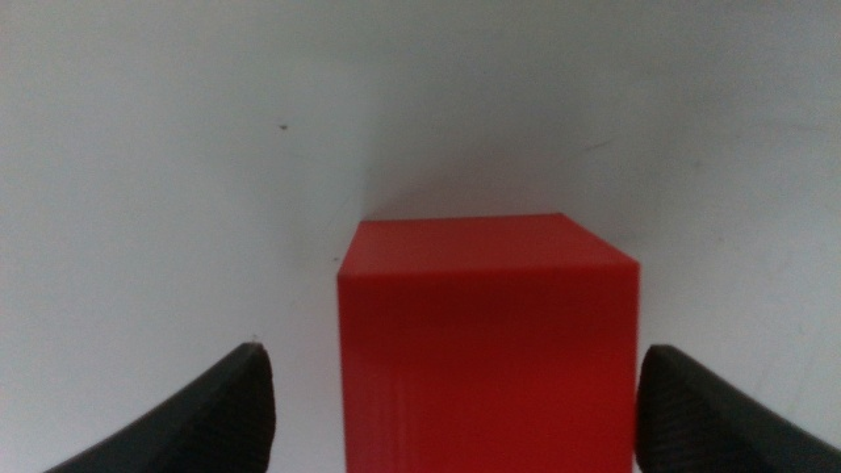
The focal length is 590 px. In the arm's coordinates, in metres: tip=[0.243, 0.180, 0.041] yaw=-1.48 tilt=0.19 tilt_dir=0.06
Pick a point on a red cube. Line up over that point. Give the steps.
Red cube: at (489, 344)
Spot straight below the gripper: (453, 393)
Gap right in the picture ~ 0.005 m
Gap up in the picture ~ 0.016 m
Picture right, in the arm's axes = (cos(yaw), sin(yaw)) = (cos(-1.48), sin(-1.48)) = (0.091, -0.996)
Picture up, in the arm's axes = (-sin(yaw), cos(yaw)) = (0.996, 0.091)
Move = gap right * picture right + gap up * picture up = 0.005 * (0.091, -0.996) + 0.016 * (0.996, 0.091) = (0.016, -0.004) m
Goal = tip + move = (0.243, 0.180) + (0.016, -0.004) = (0.259, 0.176) m
Distance to move = sqrt(0.016**2 + (-0.004)**2) = 0.016 m
Lined up to begin with (within 0.02 m)? 0.016 < 0.02, so yes
